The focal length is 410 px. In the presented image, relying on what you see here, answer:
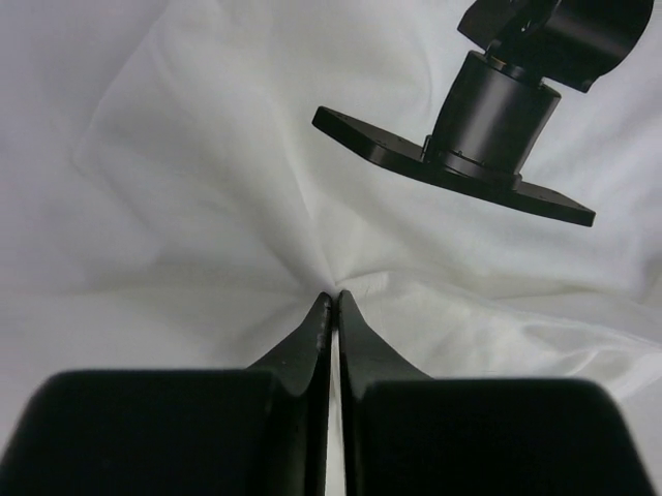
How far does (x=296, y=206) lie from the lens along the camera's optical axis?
14.3 cm

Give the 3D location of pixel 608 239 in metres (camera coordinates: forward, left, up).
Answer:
(0.164, -0.111, 0.004)

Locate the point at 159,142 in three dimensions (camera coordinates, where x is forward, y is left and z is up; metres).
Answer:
(0.129, 0.057, 0.034)

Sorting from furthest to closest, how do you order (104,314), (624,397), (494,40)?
(624,397) → (104,314) → (494,40)

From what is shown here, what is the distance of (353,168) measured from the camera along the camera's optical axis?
141 mm

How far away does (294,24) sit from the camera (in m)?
0.122

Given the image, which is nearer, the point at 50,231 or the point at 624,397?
the point at 50,231

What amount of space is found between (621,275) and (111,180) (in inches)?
7.86

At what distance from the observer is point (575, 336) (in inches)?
6.73

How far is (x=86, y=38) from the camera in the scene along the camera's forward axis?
116 mm

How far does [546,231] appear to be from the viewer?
16.0cm

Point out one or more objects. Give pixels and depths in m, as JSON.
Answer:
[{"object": "black mount", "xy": [486, 133], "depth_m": 0.134}]

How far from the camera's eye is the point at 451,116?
13.4 centimetres

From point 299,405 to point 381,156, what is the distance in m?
0.101

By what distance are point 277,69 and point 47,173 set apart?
0.081 metres

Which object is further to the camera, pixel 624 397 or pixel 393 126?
pixel 624 397

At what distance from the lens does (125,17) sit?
0.115 meters

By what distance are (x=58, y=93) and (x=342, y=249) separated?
103mm
